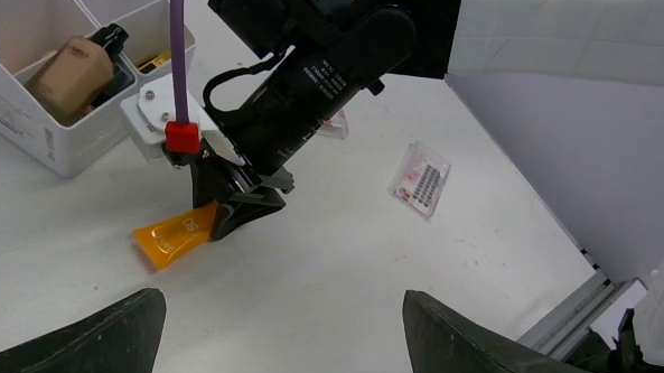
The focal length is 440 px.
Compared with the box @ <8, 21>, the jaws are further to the right in the image.
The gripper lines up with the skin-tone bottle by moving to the left.
